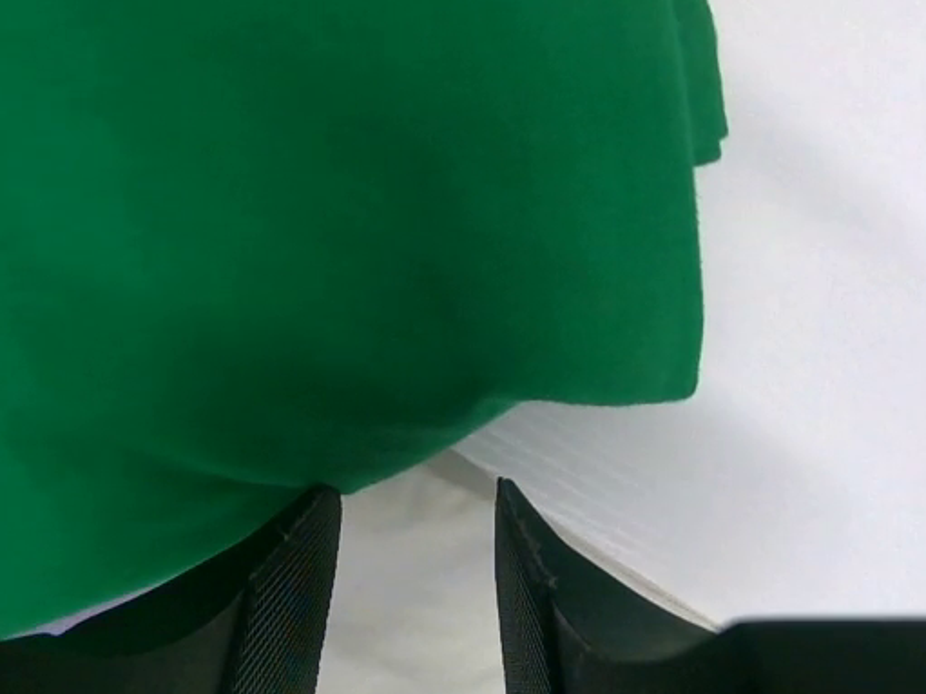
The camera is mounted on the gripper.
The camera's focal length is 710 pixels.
Query: Quick sanity check: is the green t-shirt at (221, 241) closer than 100 mm to the end effector tips? Write 1 for yes and 0 for no.
Result: 1
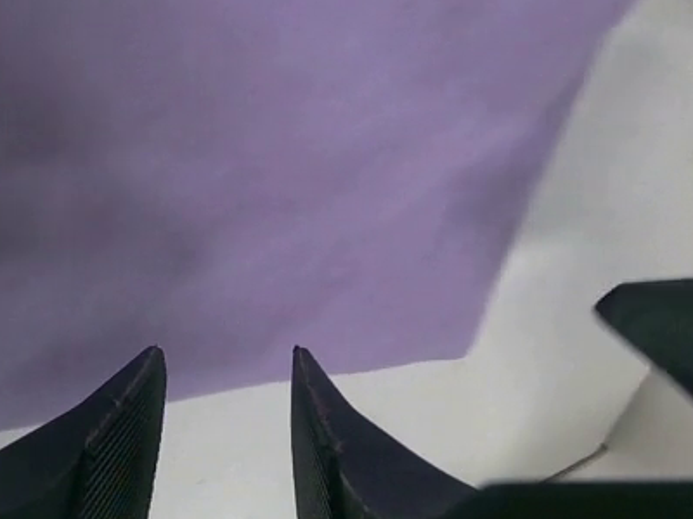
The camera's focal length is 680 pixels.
Query: Quick sanity check: is the lavender cloth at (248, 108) closer than 120 mm to the end effector tips? Write 1 for yes and 0 for no.
Result: 1
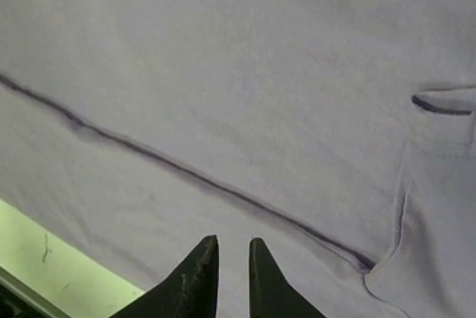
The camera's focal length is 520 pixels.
Query: Quick sanity check: is the cloth at (243, 27) closer than 63 mm to the end effector tips? Write 1 for yes and 0 for no.
Result: 0
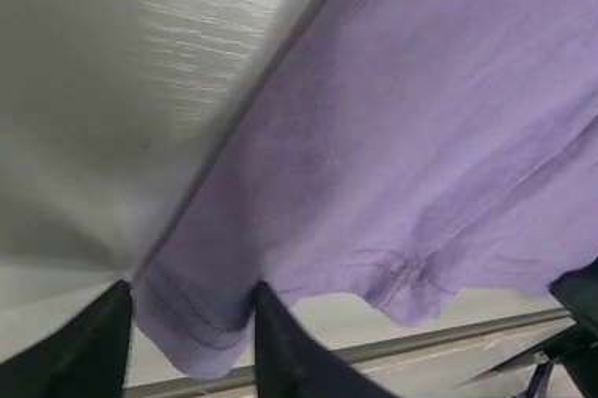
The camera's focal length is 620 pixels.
Query: Quick sanity check: is the lavender cloth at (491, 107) closer than 50 mm to the end effector tips? Write 1 for yes and 0 for no.
Result: 0
